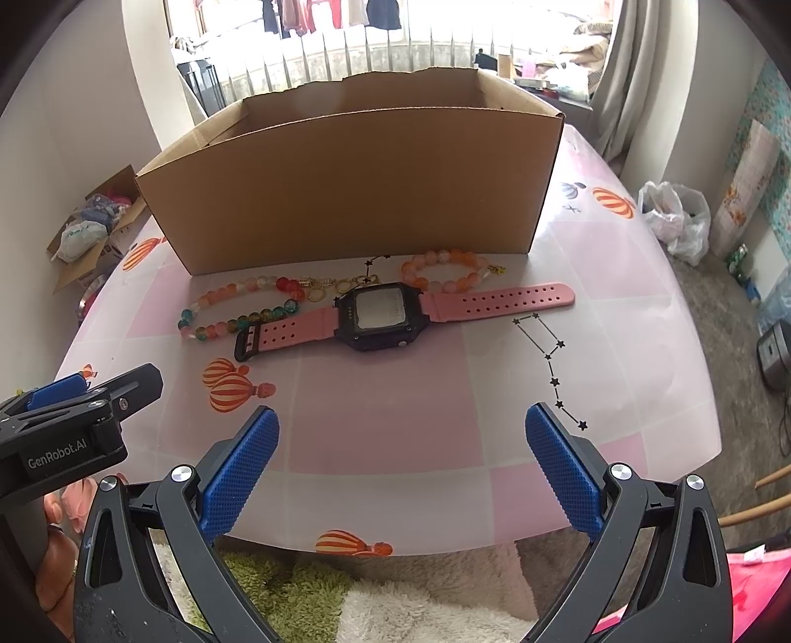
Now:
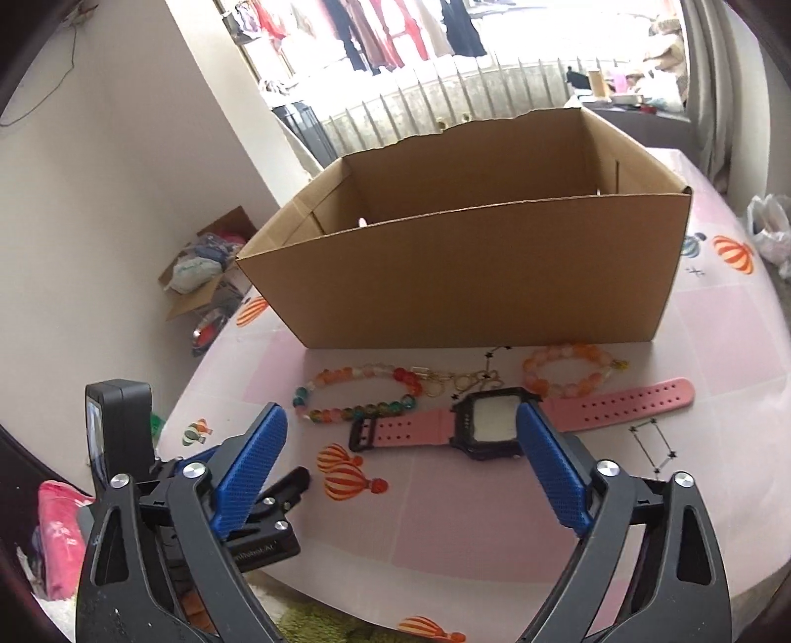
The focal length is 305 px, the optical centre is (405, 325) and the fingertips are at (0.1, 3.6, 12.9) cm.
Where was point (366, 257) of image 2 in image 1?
[257, 163]
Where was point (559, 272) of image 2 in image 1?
[437, 176]
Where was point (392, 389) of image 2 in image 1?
[275, 298]
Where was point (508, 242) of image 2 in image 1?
[391, 146]
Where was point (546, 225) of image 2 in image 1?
[427, 131]
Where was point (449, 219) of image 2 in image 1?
[336, 123]
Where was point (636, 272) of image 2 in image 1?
[509, 182]
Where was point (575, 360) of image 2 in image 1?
[453, 265]
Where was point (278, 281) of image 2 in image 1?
[172, 197]
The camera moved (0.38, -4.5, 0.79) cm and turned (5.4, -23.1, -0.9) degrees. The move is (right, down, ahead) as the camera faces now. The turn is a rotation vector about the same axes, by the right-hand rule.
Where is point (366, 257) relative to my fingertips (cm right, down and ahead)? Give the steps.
Match in image 1: (257, 163)
Lens distortion: too large to triangulate
Depth by eye: about 16.8 cm
Right of the camera = (x - centre x) * depth / focal length = (366 - 405) * 16.8 / 305 = -2.1 cm
Down from the camera = (y - centre y) * depth / focal length = (257 - 325) * 16.8 / 305 = -3.7 cm
Offset = (right, down, depth) - fingertips = (-2.1, -3.7, 16.8) - (0.1, 3.6, 12.9) = (-2.2, -7.3, 3.9) cm
Between the fingers? no
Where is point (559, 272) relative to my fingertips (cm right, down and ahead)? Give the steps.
Match in image 1: (437, 176)
Lens distortion: too large to triangulate
Depth by eye: about 14.1 cm
Right of the camera: about 8.0 cm
Down from the camera: about -2.8 cm
Offset = (right, down, depth) - fingertips = (8.0, -2.8, 14.1) - (0.1, 3.6, 12.9) = (7.9, -6.4, 1.2) cm
Between the fingers? no
